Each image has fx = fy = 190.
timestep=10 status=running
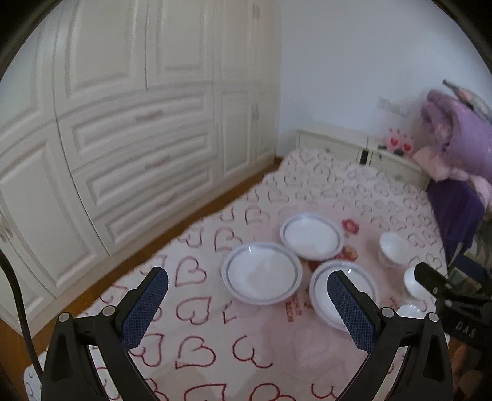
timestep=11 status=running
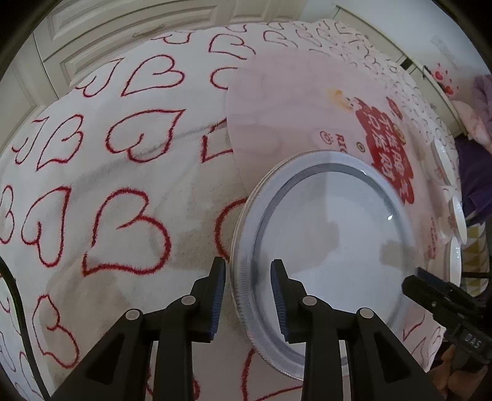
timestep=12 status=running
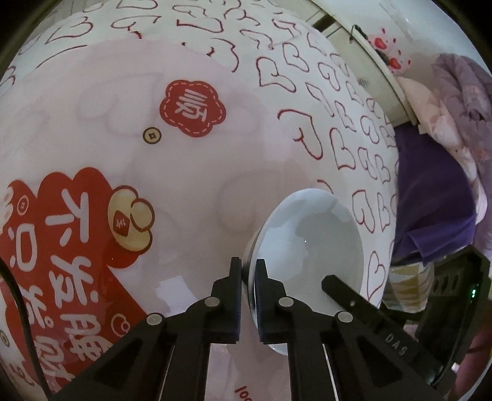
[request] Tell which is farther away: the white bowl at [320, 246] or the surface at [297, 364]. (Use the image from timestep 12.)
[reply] The white bowl at [320, 246].
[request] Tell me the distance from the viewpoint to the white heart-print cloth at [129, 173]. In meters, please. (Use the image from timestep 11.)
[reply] 0.144 meters.
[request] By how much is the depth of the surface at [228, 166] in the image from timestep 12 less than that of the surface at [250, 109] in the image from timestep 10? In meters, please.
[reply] 1.016 meters.
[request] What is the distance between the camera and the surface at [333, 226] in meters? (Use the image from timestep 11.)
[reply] 0.161 meters.
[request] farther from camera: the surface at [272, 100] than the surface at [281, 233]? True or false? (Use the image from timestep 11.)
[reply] True.
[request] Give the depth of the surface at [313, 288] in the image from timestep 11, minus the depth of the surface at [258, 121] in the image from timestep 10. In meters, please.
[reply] -1.158 meters.
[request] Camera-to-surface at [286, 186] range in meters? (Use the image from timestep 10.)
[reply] 0.797 meters.
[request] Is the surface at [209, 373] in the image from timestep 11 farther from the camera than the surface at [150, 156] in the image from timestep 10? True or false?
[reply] False.
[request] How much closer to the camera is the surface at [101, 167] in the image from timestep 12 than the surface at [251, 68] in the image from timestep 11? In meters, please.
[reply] 0.107 meters.
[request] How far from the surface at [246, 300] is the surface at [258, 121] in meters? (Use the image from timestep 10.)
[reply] 1.249 meters.
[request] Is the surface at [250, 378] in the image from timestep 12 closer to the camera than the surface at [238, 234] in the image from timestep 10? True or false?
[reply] True.
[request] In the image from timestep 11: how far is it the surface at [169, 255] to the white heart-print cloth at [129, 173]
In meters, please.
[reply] 0.080 meters.
